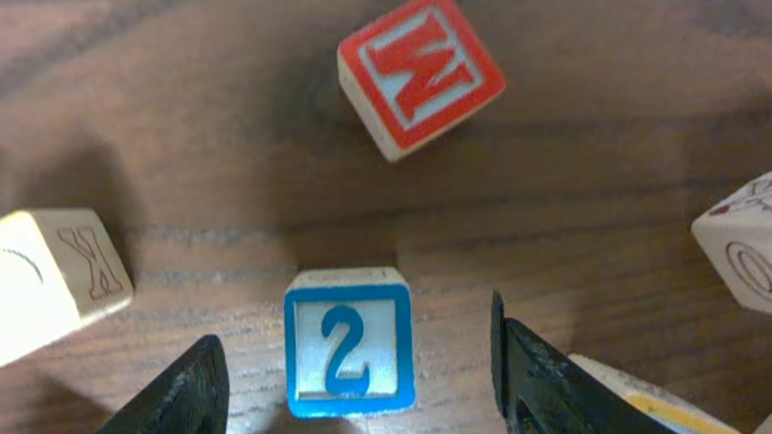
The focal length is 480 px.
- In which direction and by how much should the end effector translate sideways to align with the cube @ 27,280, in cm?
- left by 7.6 cm
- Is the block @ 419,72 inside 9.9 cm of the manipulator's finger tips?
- yep
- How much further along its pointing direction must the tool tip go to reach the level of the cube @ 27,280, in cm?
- 2.1 cm
